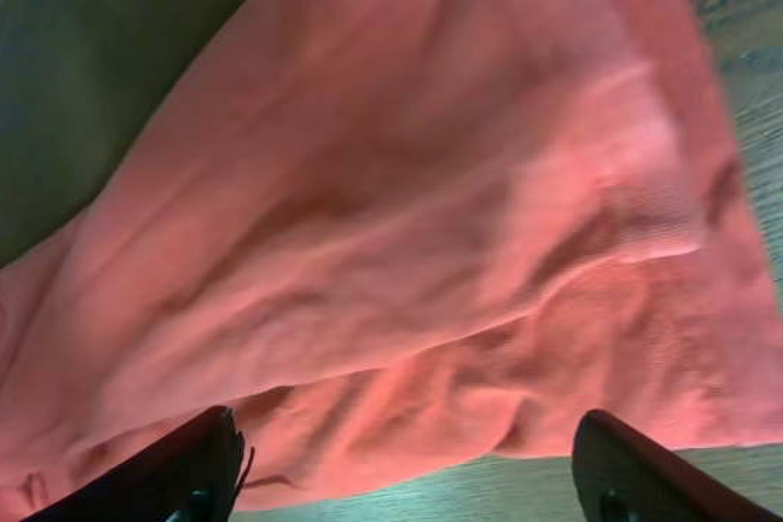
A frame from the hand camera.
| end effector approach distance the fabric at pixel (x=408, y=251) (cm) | 7.9 |
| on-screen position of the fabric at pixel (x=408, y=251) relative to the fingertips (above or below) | above |
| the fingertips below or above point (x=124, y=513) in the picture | above |
